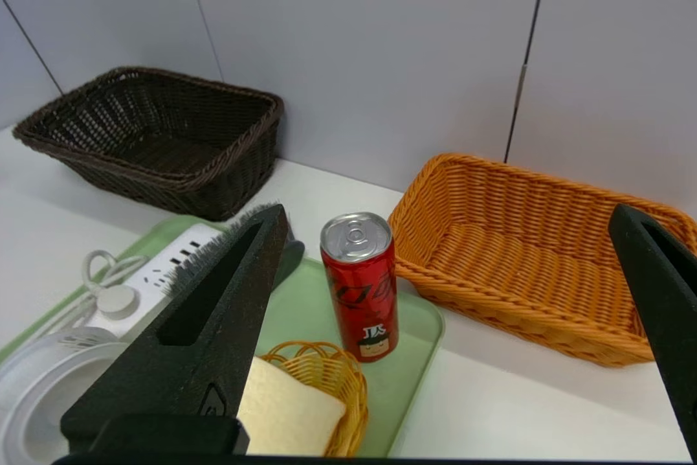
The breadth of the can at (x=356, y=235) is about 52mm.
The orange basket at (x=506, y=256) appears at a camera distance of 495mm.
A string stretched from the can at (x=356, y=235) to the orange basket at (x=506, y=256) would measure 235mm.
The z-distance from the camera to the can at (x=356, y=235) is 320mm.
